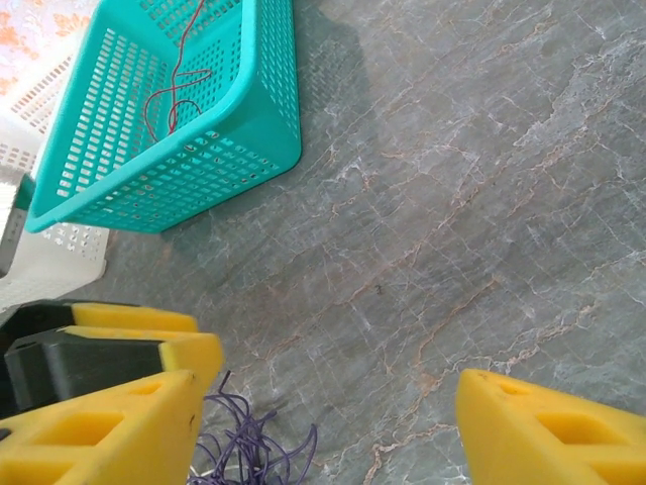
If the image were rotated a full 360 degrees, which side would the white basket at (59, 260) be on, right or left?
Answer: Left.
Suppose a fan blew on the teal basket at (142, 192) from the side that faces the centre of the picture. Which way would it get pushed, right or left?
Answer: Left.
